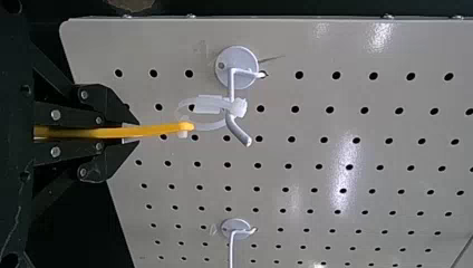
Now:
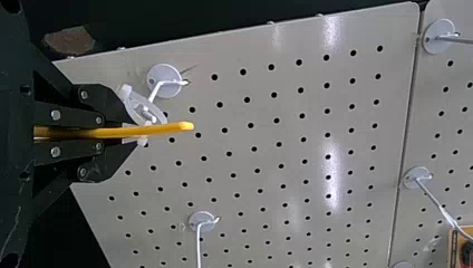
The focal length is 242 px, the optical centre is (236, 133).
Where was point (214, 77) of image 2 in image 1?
[299, 75]
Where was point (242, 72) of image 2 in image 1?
[335, 75]
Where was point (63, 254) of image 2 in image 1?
[81, 223]
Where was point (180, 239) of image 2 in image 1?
[207, 240]
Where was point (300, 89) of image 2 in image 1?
[399, 110]
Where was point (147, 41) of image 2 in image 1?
[223, 13]
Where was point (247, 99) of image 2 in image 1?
[329, 109]
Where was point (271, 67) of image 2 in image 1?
[373, 76]
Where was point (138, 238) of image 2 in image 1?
[163, 230]
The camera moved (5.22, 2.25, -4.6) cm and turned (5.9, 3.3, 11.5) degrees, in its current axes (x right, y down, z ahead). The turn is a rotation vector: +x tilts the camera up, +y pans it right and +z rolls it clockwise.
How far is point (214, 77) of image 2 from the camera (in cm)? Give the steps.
In image 1: (299, 75)
Lens distortion: small
Without the rotation = (299, 75) rotated by (-5.9, -3.3, -11.5) degrees = (273, 92)
Disparity in x = 273 - 214 = 59 px
Pixels from centre = 273 - 236 = 37 px
Depth = (focal length × move right - pixels from centre × move ahead) / disparity = (242 × 5.22 - 37 × (-4.6)) / 59 = (1263.24 - (-170.2)) / 59 = 1433.44 / 59 = 24.3 cm
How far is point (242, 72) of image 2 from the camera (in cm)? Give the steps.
In image 1: (335, 75)
Lens distortion: small
Without the rotation = (335, 75) rotated by (-5.9, -3.3, -11.5) degrees = (307, 85)
Disparity in x = 307 - 242 = 65 px
Pixels from centre = 307 - 236 = 71 px
Depth = (focal length × move right - pixels from centre × move ahead) / disparity = (242 × 5.22 - 71 × (-4.6)) / 65 = (1263.24 - (-326.6)) / 65 = 1589.84 / 65 = 24.5 cm
